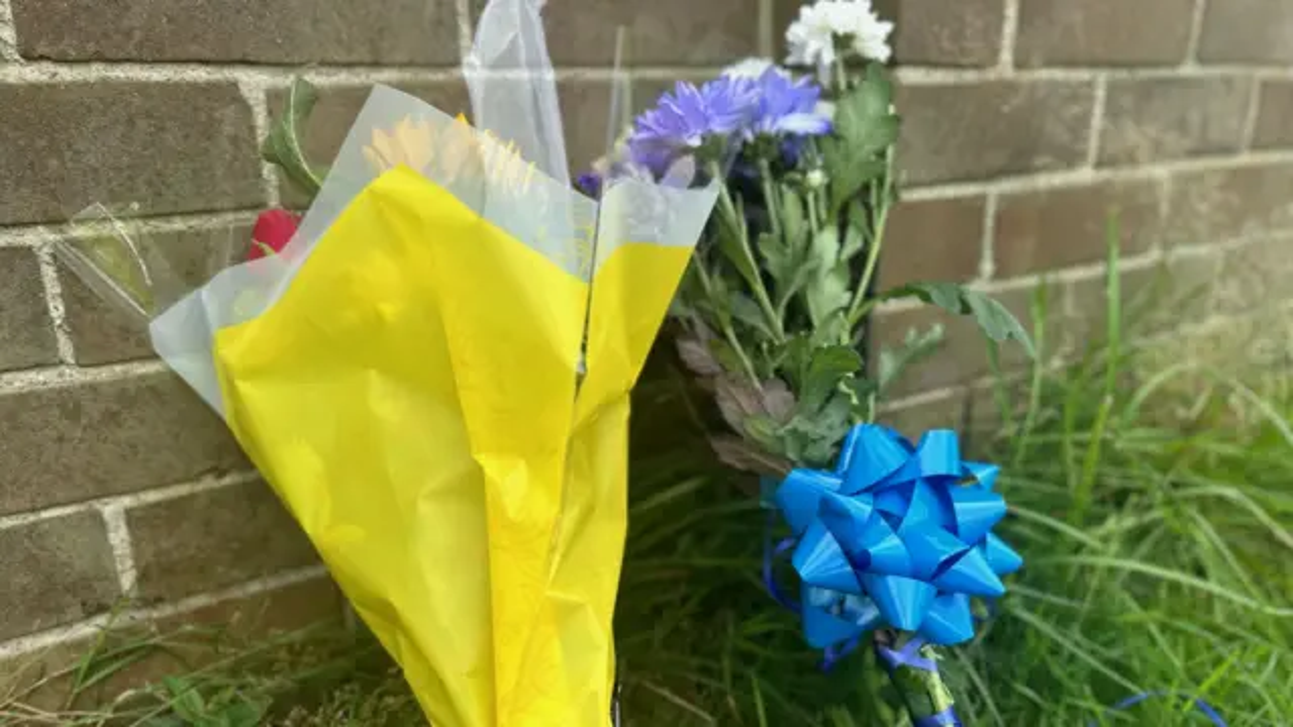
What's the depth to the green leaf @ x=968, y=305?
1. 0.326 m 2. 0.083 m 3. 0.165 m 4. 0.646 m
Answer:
4
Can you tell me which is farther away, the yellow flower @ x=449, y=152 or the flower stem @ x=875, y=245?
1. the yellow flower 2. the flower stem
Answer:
2
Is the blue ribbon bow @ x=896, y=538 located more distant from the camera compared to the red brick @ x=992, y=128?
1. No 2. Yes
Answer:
1
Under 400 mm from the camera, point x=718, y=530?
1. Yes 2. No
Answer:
2
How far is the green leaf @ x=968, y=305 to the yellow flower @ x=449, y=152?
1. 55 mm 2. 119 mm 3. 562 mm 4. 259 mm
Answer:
4
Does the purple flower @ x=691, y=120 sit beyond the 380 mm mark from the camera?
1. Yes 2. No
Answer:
1
